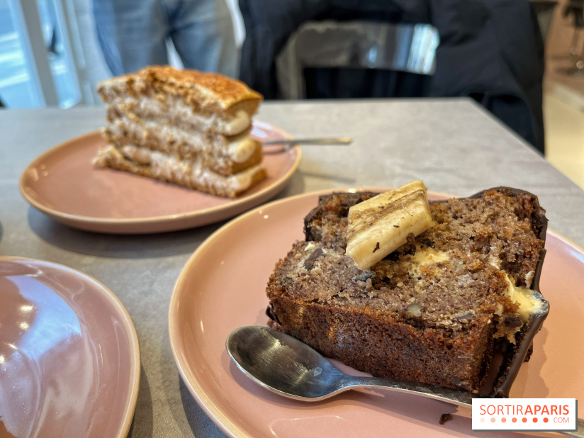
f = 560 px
Query: Depth estimate for the spoon bowl @ (284, 364), please.
1) 28.5 centimetres
2) 20.3 centimetres
Result: 2
Query: Am I right that the banana slice on cake @ (386, 222) is wider than 3.2 centimetres?
1) Yes
2) No
Result: 2
Query: longest dimension the spoon bowl @ (284, 364)
1) 8.6 centimetres
2) 4.8 centimetres
Result: 2
Query: Length of the pink plate @ (139, 194)?
1) 7.7 centimetres
2) 15.4 centimetres
Result: 2
